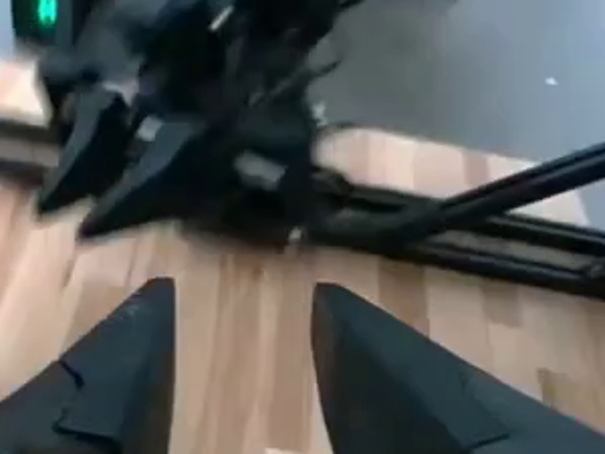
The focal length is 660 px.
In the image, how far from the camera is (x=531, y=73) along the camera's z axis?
8.225 feet

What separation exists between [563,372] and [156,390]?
1.837 ft

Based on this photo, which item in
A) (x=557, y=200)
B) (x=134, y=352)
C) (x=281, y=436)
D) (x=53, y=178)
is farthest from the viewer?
(x=557, y=200)

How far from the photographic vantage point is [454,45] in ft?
8.332

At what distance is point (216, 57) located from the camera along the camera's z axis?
35.3 cm

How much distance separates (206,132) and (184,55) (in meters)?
0.051

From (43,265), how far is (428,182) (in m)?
0.385

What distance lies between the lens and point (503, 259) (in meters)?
0.636

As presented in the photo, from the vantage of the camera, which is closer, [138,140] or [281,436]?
[138,140]

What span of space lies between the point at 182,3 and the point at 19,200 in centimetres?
32.0

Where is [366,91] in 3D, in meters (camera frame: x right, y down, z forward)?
(0.203, -0.453, 2.230)

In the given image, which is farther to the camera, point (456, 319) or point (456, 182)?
point (456, 182)

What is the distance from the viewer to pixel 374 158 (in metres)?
0.696

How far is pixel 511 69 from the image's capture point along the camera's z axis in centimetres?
250.2

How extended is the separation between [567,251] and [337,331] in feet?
2.014

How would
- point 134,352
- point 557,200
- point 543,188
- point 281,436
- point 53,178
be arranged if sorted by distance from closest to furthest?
point 134,352 → point 53,178 → point 281,436 → point 543,188 → point 557,200

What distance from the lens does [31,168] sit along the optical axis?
1.920 ft

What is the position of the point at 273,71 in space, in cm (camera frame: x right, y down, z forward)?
(-1.8, -9.2, 38.4)

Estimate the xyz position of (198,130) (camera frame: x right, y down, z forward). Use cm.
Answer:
(-5.5, -5.1, 33.7)

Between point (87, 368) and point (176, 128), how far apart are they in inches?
11.28

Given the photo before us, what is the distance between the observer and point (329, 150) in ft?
2.259

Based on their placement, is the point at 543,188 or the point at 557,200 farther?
the point at 557,200

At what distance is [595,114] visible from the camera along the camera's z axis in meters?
2.411
